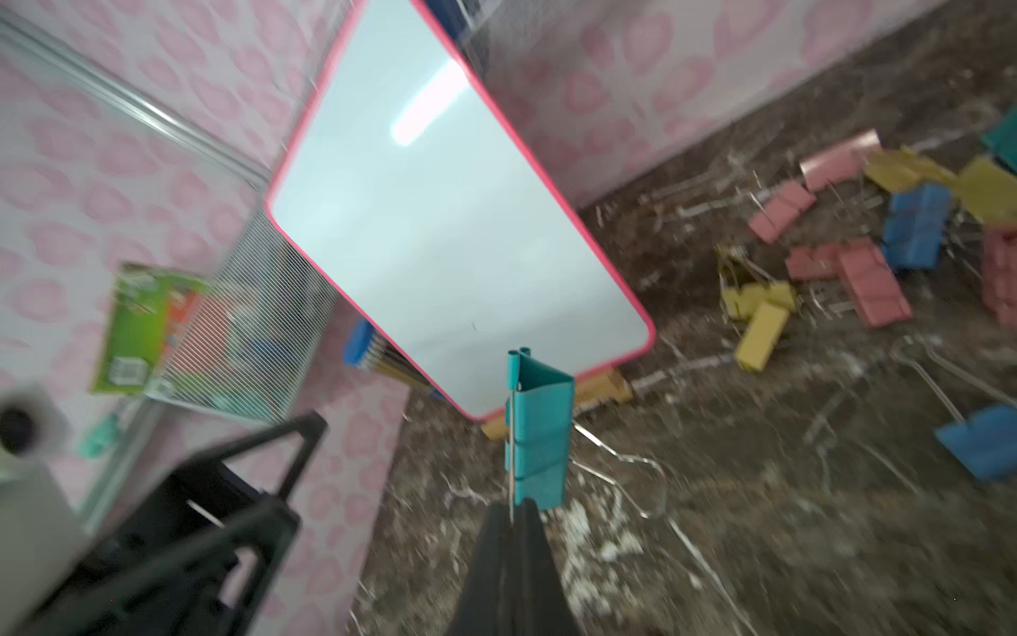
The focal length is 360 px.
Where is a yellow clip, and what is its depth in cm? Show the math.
Location: (768, 323)
Opposite edges: (745, 369), (775, 306)
Size in pixels = sqrt((775 - 745)^2 + (369 - 306)^2) = 70 px
Actual size ≈ 5.5 cm
Depth = focal length * actual size / size in pixels = 360 * 5.5 / 70 = 28.3 cm
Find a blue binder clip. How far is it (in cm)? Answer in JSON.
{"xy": [919, 208], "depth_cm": 25.4}
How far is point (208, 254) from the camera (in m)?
0.621
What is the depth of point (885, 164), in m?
0.276
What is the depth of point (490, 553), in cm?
7.4
